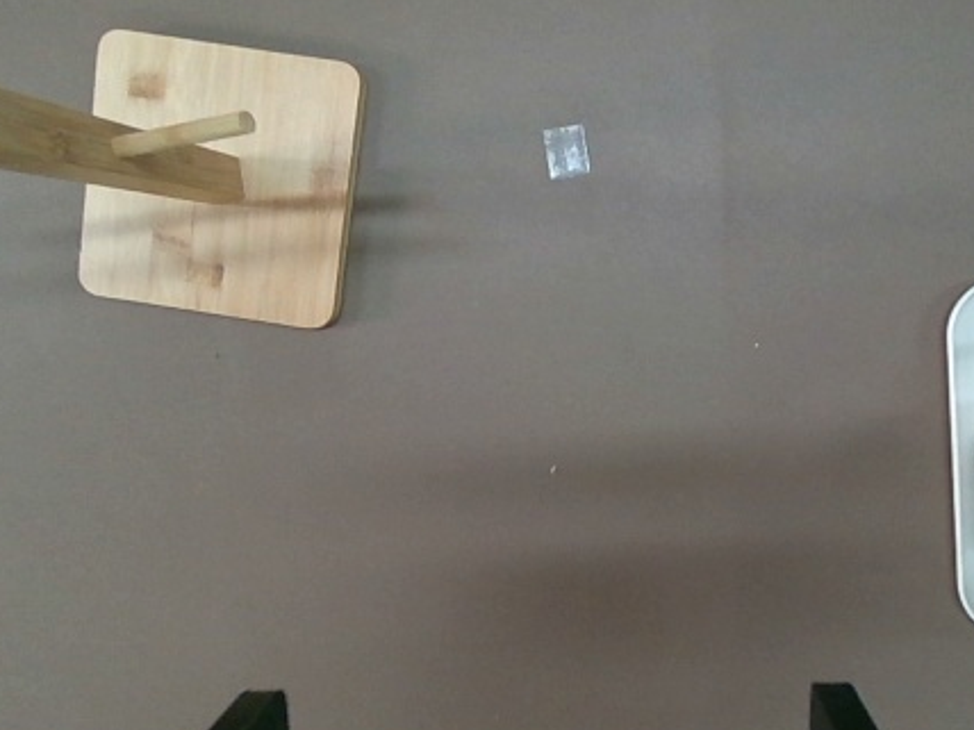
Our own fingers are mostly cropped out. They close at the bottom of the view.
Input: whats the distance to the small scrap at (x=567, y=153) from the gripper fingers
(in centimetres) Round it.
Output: 41
